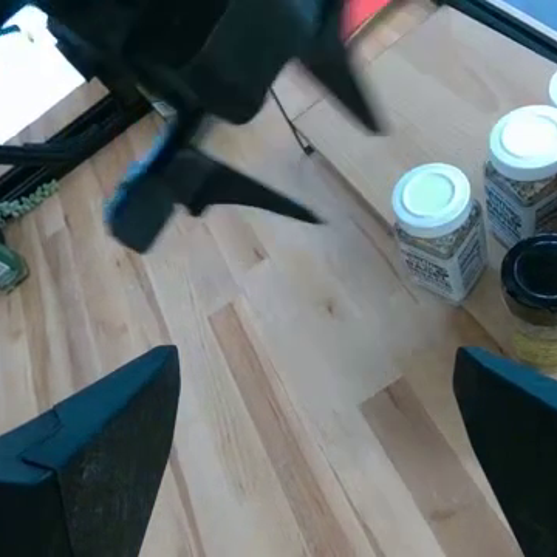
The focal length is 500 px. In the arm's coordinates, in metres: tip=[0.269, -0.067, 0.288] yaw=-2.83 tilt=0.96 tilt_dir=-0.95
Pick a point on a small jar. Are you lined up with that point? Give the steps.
Small jar: pixel (437, 208)
Where the gripper would land if lowered straight down: (458, 509)
Offset right in the picture: about 0.027 m (as if seen from straight overhead; perspective puts the point's pixel left of the landing spot)
Offset up in the picture: about 0.140 m
Picture right, in the arm's axes = (cos(yaw), sin(yaw)) = (cos(-2.83), sin(-2.83)) = (-0.952, -0.307)
Picture up, in the arm's axes = (-sin(yaw), cos(yaw)) = (0.307, -0.952)
Move = offset right * picture right + offset up * picture up = 0.027 * (-0.952, -0.307) + 0.140 * (0.307, -0.952) = (0.017, -0.142) m
New position = tip + move = (0.269, -0.067) + (0.017, -0.142) = (0.286, -0.209) m
Distance to move = sqrt(0.017^2 + (-0.142)^2) = 0.143 m
Lined up (within 0.02 m)? 0.143 >= 0.02, so no
